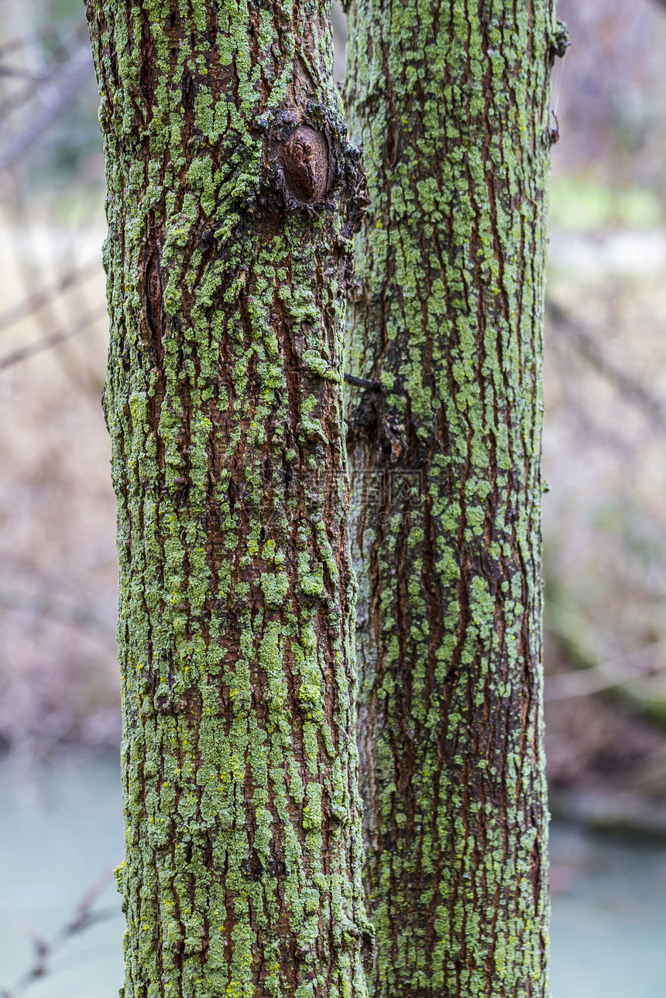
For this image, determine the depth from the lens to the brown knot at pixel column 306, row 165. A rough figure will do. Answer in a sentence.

The brown knot at pixel column 306, row 165 is at a depth of 1040 mm.

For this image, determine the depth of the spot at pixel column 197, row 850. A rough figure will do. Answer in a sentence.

The spot at pixel column 197, row 850 is at a depth of 1036 mm.

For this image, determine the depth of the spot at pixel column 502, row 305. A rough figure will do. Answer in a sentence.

The spot at pixel column 502, row 305 is at a depth of 1316 mm.

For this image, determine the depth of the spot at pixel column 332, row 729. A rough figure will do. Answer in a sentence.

The spot at pixel column 332, row 729 is at a depth of 1065 mm.

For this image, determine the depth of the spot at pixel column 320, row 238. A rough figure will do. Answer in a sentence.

The spot at pixel column 320, row 238 is at a depth of 1062 mm.

